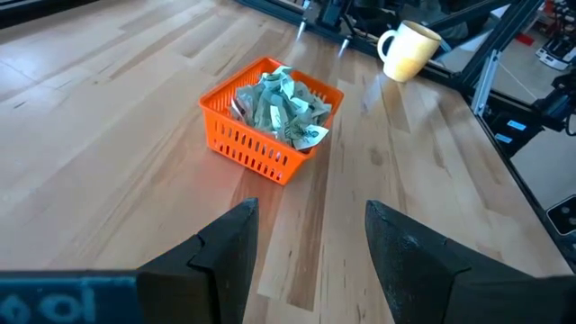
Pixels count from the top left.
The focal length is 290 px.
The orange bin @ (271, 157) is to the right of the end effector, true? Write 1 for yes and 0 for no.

0

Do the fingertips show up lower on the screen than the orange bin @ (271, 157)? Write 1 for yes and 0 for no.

1

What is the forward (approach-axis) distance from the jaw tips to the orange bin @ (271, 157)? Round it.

about 6 inches

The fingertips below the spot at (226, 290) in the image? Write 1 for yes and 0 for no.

0

